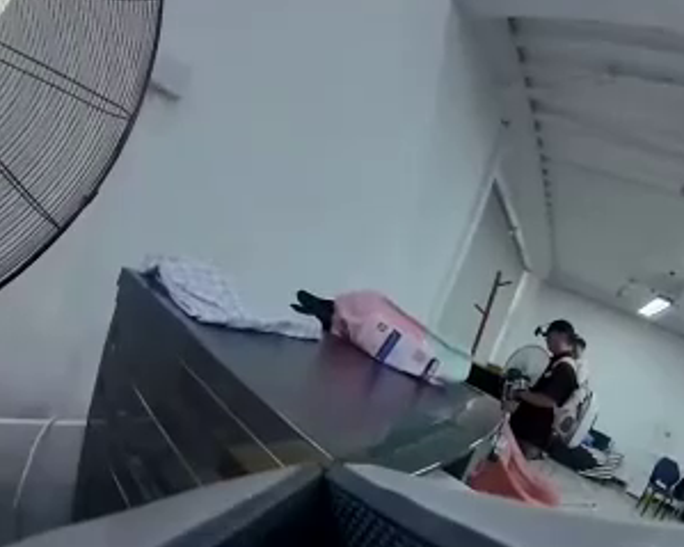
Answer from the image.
The range from the camera to point x=277, y=115 is 92.3 centimeters.
Point x=408, y=88 is at a depth of 133.4 centimeters.
Seen from the camera, point x=476, y=161 lies at a depth of 212.5 centimeters.
Straight-line distance, point x=476, y=161 to point x=275, y=463: 227.9 centimeters.
Looking at point x=296, y=243 and point x=378, y=307, the camera sits closer to point x=378, y=307.
